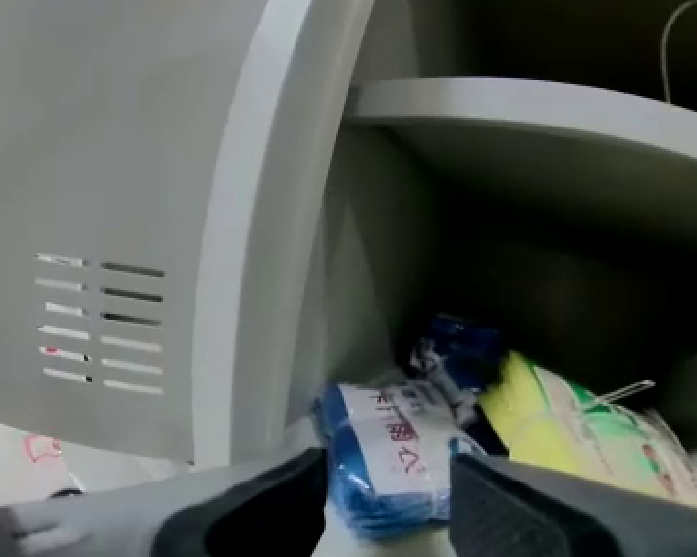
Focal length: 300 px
What's the camera depth reading for the point at [205, 106]? Report lengths in centimetres.
12.1
Quick one: the point at [220, 455] or the point at [466, 144], which is farther out from the camera?
point at [466, 144]
Which is farther from the spot the photo was taken from, the point at [582, 138] or the point at [501, 522]?
point at [582, 138]
Under 6 cm from the camera, the point at [436, 530]? (Y/N)
N
The point at [582, 138] is how far from the point at [205, 106]? Report lengths in centimetres.
15.9
Can you measure the point at [436, 530] to the point at [501, 522]? Report lengths in centimetres.
8.3
